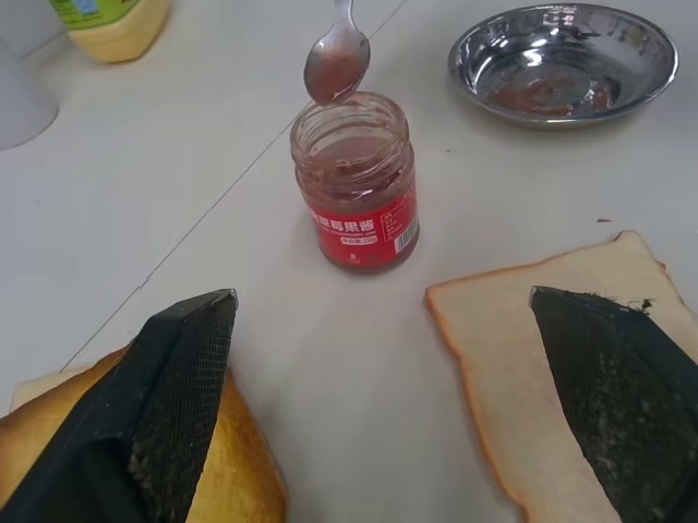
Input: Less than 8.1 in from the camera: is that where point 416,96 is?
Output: no
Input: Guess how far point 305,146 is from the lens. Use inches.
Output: 7.7 in
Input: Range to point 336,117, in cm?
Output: 20.7 cm
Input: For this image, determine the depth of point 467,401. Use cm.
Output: 18.5 cm
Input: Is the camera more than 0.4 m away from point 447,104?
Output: no
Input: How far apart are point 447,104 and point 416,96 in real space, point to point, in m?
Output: 0.027 m
